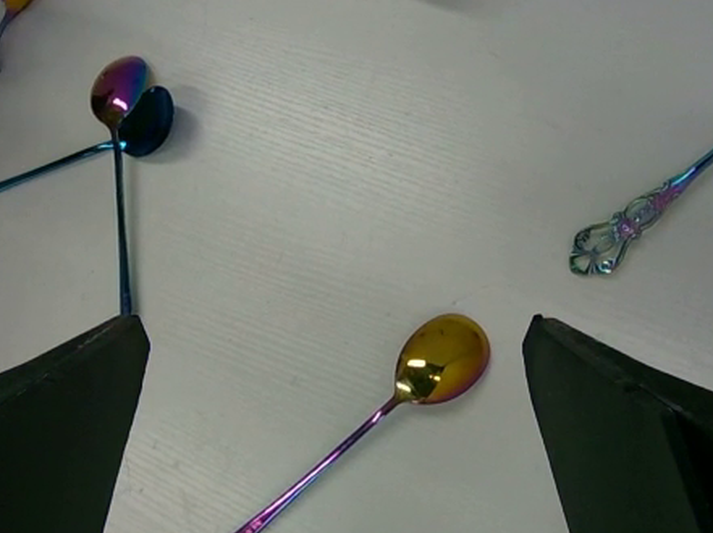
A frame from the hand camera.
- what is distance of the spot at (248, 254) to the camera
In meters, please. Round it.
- approx. 0.37 m
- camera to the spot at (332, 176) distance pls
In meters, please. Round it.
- approx. 0.37 m
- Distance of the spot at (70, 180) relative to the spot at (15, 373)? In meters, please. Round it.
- approx. 0.33 m
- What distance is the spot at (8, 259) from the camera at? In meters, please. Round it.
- approx. 0.40 m
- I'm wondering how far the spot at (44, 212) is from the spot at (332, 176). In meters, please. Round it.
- approx. 0.19 m
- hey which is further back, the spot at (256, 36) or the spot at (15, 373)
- the spot at (256, 36)
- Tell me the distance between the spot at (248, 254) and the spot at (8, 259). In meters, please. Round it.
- approx. 0.17 m
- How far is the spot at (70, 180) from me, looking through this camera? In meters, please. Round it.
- approx. 0.40 m
